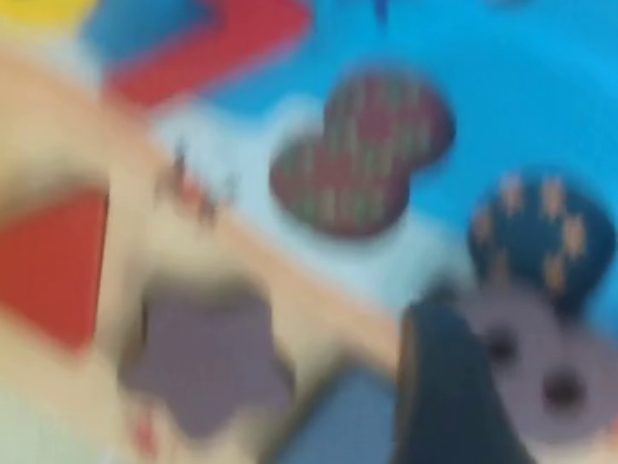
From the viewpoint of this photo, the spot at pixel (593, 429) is 205 mm away.
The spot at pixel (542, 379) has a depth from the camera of 203 mm.
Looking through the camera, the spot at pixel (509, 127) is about 203 mm away.
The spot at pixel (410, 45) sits 200 mm from the camera.
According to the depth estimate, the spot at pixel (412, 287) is 207 mm from the camera.
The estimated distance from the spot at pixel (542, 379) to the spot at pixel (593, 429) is 14 mm.
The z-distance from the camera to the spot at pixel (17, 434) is 207 mm.
